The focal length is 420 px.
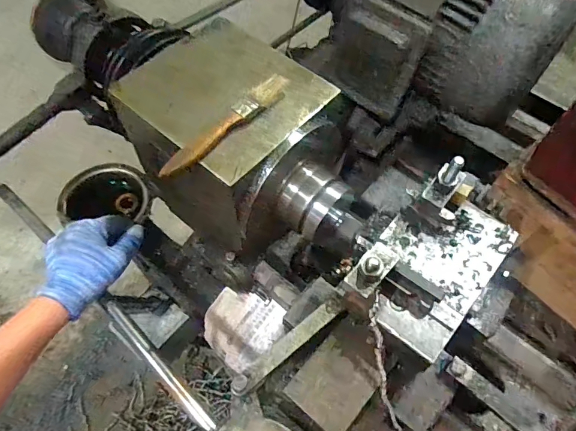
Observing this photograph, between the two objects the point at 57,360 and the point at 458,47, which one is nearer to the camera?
the point at 458,47

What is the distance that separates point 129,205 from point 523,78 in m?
0.59

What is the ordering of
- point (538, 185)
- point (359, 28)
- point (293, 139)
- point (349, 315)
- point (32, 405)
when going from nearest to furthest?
point (293, 139)
point (349, 315)
point (538, 185)
point (359, 28)
point (32, 405)

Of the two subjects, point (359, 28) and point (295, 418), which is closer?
point (295, 418)

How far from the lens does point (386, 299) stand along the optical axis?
1.354ft

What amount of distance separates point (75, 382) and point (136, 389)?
0.18m

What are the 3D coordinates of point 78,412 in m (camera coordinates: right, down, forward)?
(-0.594, 0.561, 1.190)

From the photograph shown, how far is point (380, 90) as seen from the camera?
0.59 meters

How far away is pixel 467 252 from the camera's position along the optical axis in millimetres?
440

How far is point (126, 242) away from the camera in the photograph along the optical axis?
475 millimetres

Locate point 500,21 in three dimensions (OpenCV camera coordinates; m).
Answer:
(0.261, -0.238, 0.524)

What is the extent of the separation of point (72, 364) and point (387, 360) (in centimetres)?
116.3

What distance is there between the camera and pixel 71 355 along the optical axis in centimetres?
129.7

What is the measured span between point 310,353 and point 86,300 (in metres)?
0.24

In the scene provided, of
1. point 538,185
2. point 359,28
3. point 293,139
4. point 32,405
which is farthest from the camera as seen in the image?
point 32,405

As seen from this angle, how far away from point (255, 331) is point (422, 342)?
0.843 ft

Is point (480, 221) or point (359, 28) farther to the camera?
point (359, 28)

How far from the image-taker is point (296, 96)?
42.5 cm

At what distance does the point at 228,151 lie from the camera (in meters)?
0.38

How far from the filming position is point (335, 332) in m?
0.43

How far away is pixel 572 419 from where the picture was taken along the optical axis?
1.436 feet

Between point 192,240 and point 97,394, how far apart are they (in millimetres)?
833

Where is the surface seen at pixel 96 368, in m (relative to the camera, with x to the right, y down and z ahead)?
(-0.570, 0.456, 1.251)
